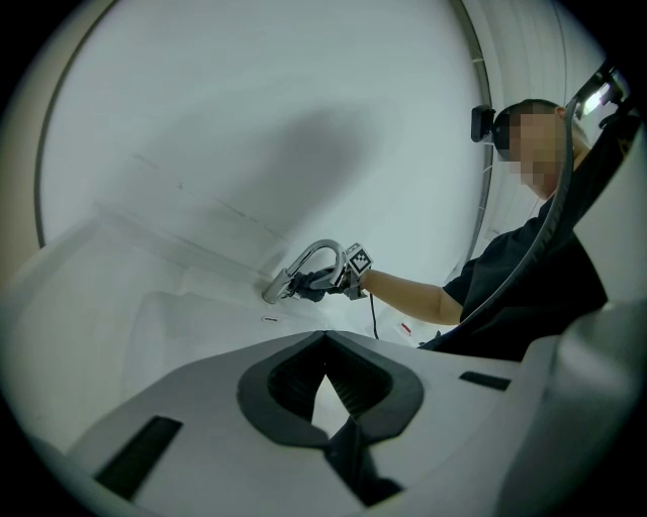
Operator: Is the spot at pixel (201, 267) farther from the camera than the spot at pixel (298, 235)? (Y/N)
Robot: N
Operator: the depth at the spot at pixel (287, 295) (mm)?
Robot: 488
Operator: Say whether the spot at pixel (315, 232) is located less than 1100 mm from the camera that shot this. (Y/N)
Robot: Y
